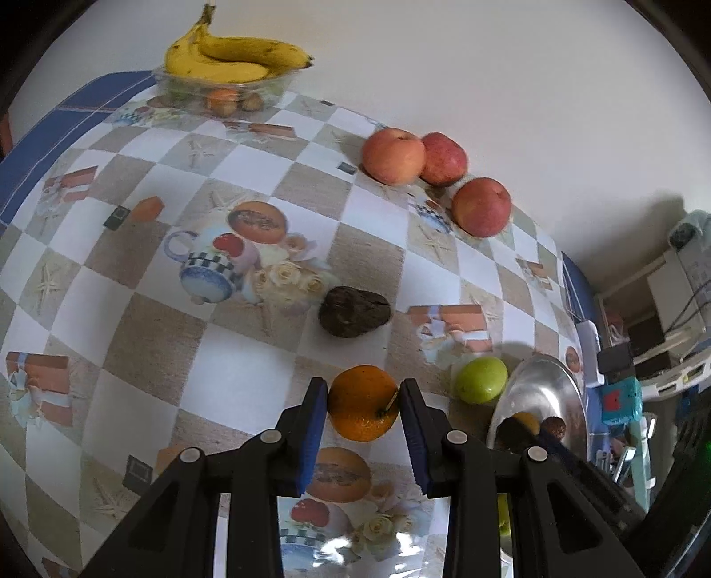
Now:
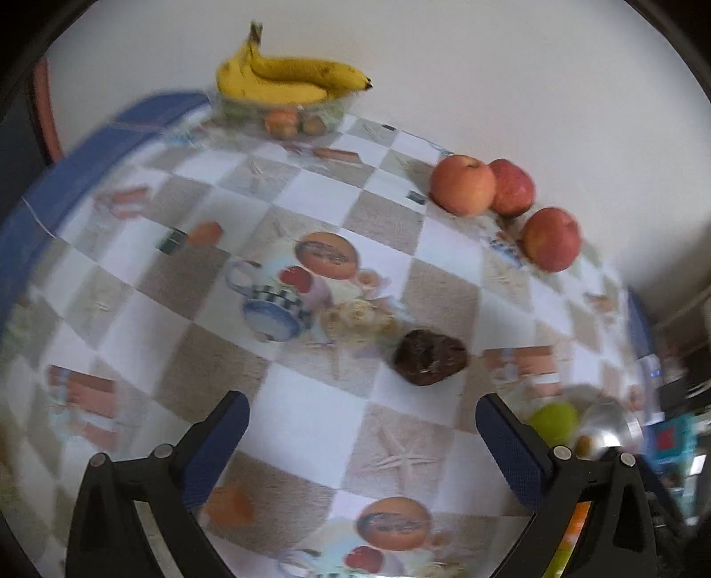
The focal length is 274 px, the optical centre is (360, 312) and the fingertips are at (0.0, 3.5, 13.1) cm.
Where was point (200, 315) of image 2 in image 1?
[143, 285]
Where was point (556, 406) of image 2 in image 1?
[486, 361]
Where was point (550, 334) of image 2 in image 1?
[479, 294]
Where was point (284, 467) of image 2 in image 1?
[223, 422]
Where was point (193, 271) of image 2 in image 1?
[136, 244]
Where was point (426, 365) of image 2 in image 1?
[348, 318]
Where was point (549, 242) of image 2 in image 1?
[478, 210]
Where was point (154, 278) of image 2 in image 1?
[101, 255]
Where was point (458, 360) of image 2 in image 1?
[381, 314]
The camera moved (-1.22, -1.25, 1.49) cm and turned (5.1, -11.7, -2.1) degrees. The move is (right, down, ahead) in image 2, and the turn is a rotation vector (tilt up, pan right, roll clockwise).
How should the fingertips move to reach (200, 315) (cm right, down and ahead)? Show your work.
Same point in image 1: (143, 285)
Lens distortion: too large to triangulate
Estimated depth ~ 16.7 cm
Right of the camera ~ -11.1 cm
Down from the camera ~ 0.2 cm
Offset = (right, down, depth) - fingertips = (-11.1, 0.2, 16.7) - (0.0, 3.5, 13.1) = (-11.1, -3.3, 3.6) cm
If I closed now, would that point be between the fingertips? no
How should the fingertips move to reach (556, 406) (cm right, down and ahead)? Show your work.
Same point in image 1: (486, 361)
Lens distortion: too large to triangulate
Estimated depth ~ 16.6 cm
Right of the camera ~ 15.6 cm
Down from the camera ~ 7.4 cm
Offset = (right, down, depth) - fingertips = (15.6, 7.4, 16.6) - (0.0, 3.5, 13.1) = (15.6, 3.9, 3.5) cm
If I closed now, would that point be between the fingertips? no
